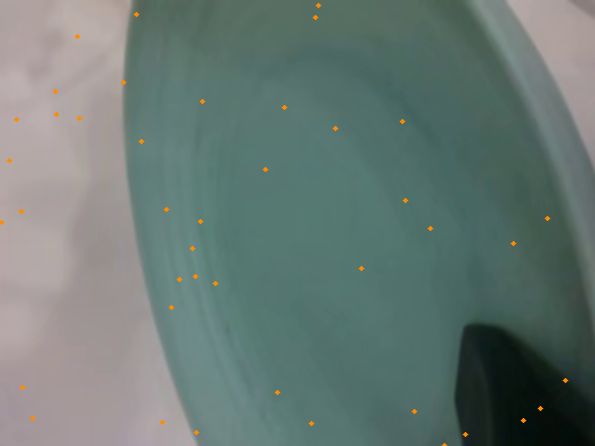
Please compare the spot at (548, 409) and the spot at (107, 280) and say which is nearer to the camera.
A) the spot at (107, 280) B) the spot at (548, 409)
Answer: B
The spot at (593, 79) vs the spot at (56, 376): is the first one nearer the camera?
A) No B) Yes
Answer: A
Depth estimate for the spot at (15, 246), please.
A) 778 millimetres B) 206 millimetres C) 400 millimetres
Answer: C
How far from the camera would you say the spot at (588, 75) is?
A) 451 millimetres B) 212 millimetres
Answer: A
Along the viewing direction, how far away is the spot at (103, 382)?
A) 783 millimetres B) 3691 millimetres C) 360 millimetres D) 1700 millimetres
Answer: C
